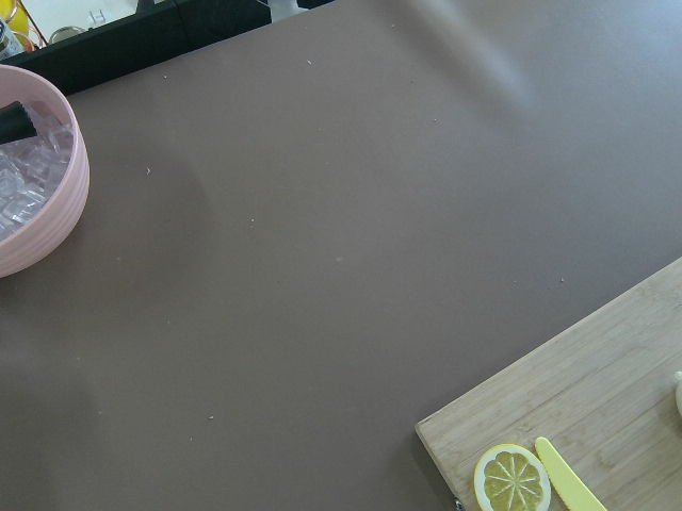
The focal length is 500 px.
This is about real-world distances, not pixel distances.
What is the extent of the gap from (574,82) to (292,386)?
460mm

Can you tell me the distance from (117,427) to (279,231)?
0.717 feet

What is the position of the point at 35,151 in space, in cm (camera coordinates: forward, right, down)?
(42.7, -26.4, -9.2)

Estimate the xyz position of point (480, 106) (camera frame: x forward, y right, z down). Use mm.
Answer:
(547, 153, -167)

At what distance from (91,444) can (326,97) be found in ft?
1.331

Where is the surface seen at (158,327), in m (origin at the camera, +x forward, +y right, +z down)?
(0.438, -0.162, 0.061)

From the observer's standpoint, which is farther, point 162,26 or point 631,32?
point 631,32

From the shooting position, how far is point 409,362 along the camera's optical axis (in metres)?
0.430

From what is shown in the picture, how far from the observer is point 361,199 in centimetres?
49.6

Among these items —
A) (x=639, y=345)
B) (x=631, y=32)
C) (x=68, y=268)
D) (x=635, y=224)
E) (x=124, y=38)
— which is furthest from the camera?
(x=631, y=32)

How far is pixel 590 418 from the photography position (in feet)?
1.314

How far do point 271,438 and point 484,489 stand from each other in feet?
0.555

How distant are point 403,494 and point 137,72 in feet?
1.679

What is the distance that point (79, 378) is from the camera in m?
0.419

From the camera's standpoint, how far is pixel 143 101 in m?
0.541

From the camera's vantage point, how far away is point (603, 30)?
0.599 m

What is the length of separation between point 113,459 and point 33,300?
6.46 inches

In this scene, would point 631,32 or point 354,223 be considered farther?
point 631,32

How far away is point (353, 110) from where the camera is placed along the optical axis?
21.34 inches

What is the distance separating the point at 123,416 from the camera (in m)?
0.407

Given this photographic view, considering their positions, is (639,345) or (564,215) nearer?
(639,345)

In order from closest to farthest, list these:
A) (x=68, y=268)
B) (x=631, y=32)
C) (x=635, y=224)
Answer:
(x=68, y=268)
(x=635, y=224)
(x=631, y=32)

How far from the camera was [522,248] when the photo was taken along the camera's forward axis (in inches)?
18.80
